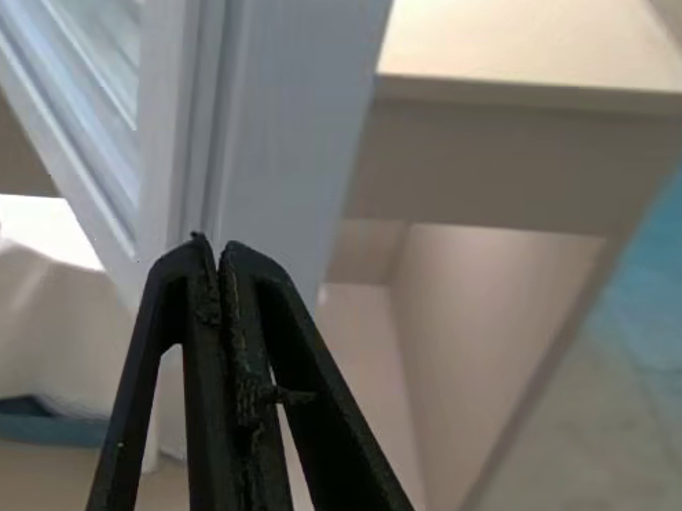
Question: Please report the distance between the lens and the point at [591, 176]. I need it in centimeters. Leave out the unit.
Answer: 55.6

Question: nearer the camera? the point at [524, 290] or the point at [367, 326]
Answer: point at [524, 290]

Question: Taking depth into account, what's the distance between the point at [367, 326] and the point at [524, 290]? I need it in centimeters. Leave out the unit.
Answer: 35.4

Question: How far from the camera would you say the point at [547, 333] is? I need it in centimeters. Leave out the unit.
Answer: 66.8

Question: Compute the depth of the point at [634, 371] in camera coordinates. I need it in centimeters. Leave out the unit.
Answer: 164.8

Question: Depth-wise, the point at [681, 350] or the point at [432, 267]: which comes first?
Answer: point at [432, 267]

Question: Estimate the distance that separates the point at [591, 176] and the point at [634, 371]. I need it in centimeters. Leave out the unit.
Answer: 117.0

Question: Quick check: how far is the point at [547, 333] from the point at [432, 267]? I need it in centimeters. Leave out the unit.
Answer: 27.9

